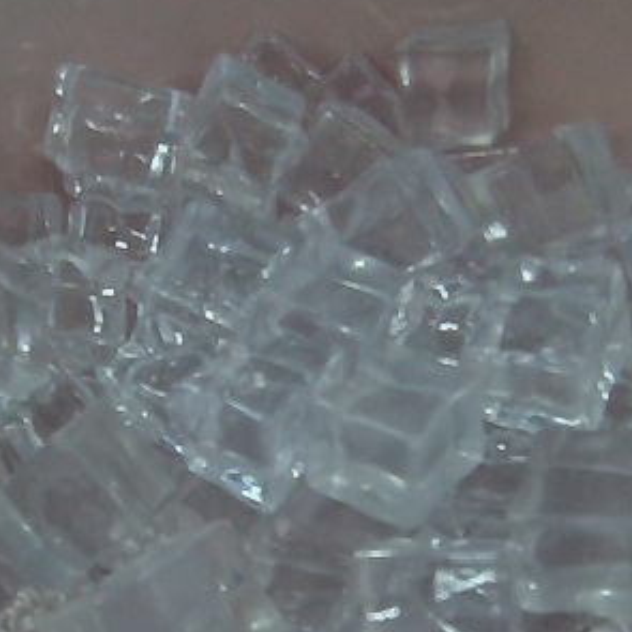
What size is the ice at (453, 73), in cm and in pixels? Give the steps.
Real size: about 2.7 cm
Edges: (453, 24), (453, 146)
Size in the image = 146 - 24 = 122 px
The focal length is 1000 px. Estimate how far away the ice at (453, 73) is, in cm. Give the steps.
Depth = focal length * real size / size in the image = 1000 * 2.7 / 122 = 22.1 cm
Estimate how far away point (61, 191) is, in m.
0.22
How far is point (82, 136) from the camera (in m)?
0.21
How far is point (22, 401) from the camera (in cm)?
17.6
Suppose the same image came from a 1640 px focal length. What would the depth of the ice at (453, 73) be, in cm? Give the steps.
Depth = focal length * real size / size in the image = 1640 * 2.7 / 122 = 36.3 cm
